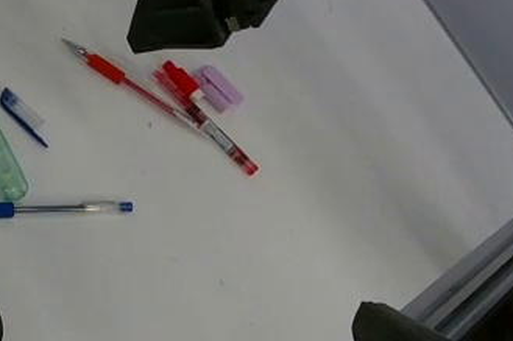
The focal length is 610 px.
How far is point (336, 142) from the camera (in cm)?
56.8
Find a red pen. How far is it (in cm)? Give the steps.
Pixel: (175, 80)
Endpoints: (162, 65), (256, 170)
Apparent size = sqrt((256 - 162)**2 + (170 - 65)**2) = 141 px
Actual size ~ 11.6 cm
Depth = focal length * actual size / apparent size = 610 * 11.6 / 141 = 50.2 cm
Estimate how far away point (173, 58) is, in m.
0.513
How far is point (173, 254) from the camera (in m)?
0.437
